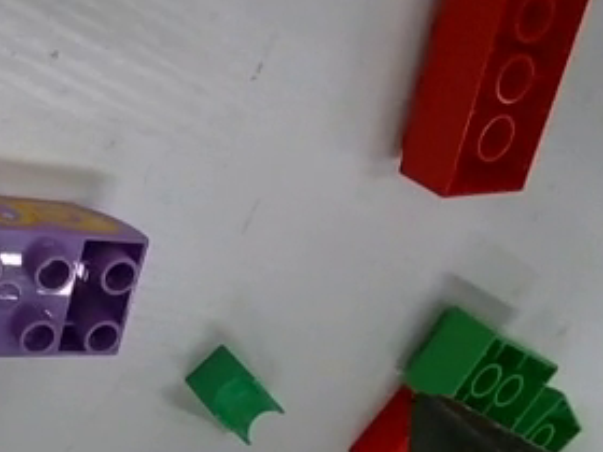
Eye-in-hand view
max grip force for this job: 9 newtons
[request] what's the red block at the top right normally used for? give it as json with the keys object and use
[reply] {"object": "red toy block", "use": "snapping together with other blocks to build things"}
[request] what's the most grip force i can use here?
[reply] you can use up to 9 newtons of grip force.
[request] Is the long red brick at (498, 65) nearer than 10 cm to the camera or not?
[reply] no
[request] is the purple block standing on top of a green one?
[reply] no, the purple block is off by itself at the left edge.
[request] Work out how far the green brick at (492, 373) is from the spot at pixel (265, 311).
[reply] About 9.2 cm apart.
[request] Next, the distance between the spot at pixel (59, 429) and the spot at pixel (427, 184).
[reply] Best guess: 12.1 cm.
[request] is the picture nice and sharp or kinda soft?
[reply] it's kinda soft and a little blurry, though the blocks are still easy to make out.
